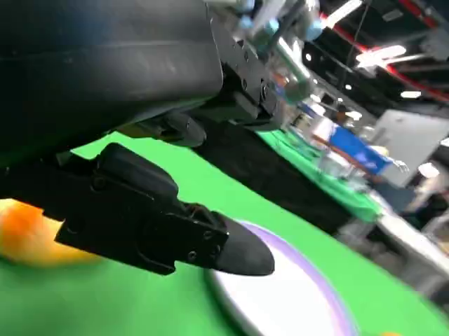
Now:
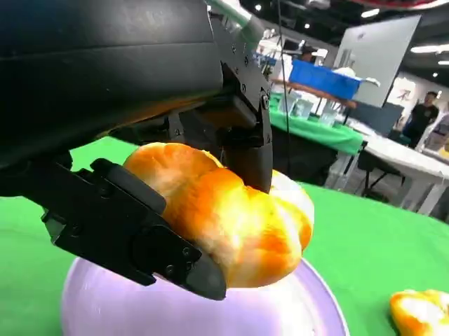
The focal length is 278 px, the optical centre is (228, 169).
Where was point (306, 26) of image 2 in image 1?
[348, 87]
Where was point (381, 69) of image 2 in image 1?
[411, 155]
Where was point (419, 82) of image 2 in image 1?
[441, 171]
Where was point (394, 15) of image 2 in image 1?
[433, 103]
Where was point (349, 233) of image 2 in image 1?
[357, 284]
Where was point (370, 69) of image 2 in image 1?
[402, 153]
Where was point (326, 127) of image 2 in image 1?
[350, 191]
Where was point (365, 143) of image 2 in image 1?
[381, 215]
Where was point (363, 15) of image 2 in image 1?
[403, 95]
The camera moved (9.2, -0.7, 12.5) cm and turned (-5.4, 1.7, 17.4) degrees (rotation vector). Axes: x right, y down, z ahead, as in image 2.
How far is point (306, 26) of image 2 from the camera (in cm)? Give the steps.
Same point in image 1: (348, 87)
Lens distortion: small
Without the rotation = (348, 87) rotated by (5.4, -1.7, -17.4) degrees = (308, 27)
Shift in x = 308 - 306 = 2 px, too small to triangulate
Depth ≈ 535.5 cm
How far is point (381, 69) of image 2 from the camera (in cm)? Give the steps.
Same point in image 1: (411, 155)
Lens distortion: small
Without the rotation = (411, 155) rotated by (5.4, -1.7, -17.4) degrees = (386, 76)
Shift in y = 76 - 69 = 7 px, too small to triangulate
Depth ≈ 114.9 cm
